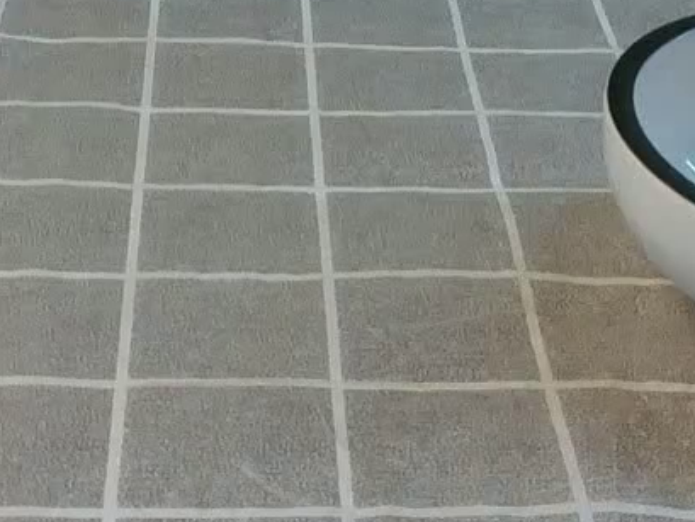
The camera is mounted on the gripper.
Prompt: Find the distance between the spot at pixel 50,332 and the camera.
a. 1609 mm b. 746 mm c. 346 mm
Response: c.

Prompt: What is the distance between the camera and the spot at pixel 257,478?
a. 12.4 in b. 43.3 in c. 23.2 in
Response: a.

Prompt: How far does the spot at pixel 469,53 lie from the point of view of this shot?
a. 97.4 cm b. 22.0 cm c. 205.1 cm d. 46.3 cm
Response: d.

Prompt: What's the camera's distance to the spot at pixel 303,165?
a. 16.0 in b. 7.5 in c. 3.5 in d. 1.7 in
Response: a.

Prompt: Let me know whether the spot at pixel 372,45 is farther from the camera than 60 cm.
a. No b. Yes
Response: a.

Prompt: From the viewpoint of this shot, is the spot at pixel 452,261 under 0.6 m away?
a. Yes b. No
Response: a.

